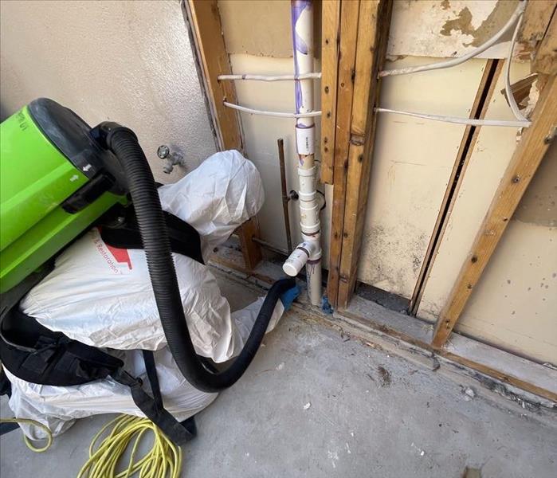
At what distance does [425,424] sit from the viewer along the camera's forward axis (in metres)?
1.06

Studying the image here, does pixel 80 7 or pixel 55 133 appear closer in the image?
pixel 55 133

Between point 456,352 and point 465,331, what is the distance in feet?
0.31

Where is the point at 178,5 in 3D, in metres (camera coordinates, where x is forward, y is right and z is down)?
(0.92, -0.31, -0.74)

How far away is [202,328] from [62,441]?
879 mm

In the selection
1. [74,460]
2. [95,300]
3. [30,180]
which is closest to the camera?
[30,180]

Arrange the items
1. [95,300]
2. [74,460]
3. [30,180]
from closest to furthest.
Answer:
[30,180] → [95,300] → [74,460]

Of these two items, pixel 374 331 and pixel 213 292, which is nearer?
pixel 213 292

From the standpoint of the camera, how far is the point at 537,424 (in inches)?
40.3

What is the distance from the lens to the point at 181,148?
4.56 ft

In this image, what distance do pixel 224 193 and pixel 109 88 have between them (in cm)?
96

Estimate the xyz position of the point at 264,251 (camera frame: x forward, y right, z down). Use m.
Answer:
(1.65, -0.08, 0.07)

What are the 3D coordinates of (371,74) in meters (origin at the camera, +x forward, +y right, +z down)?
(0.70, 0.22, -0.39)

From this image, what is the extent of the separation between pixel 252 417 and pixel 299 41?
129 cm

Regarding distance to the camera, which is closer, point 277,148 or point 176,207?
point 176,207

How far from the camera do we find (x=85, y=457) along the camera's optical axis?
1.13 metres

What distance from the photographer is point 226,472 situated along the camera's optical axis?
1.04 meters

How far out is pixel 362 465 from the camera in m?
1.00

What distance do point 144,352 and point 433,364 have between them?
110cm

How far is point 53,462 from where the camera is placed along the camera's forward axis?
1.13 m

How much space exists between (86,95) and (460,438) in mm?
2183

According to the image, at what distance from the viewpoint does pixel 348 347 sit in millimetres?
1309

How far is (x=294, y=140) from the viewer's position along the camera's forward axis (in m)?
1.07
